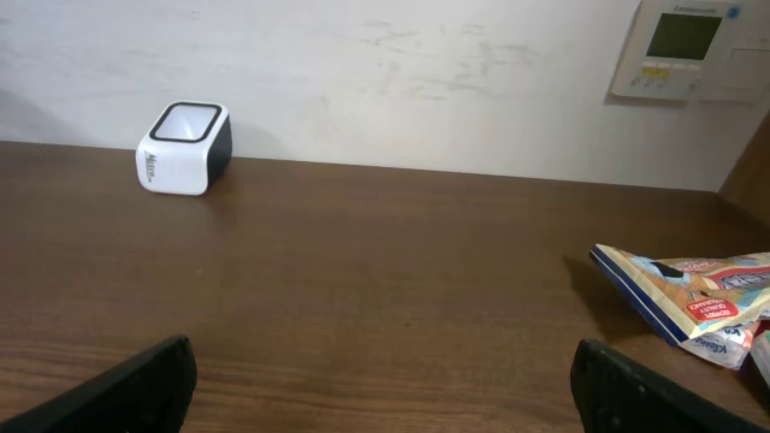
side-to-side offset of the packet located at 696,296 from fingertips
Laterally, the packet located at 696,296 lies away from the gripper tips by 22.8 centimetres to the right.

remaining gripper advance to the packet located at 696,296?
Looking down the gripper's axis, the fingertips are behind the packet located at 696,296 by 16.1 centimetres.

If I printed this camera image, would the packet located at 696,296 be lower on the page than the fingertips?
No.

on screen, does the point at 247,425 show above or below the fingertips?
The point at 247,425 appears below the fingertips in the picture.

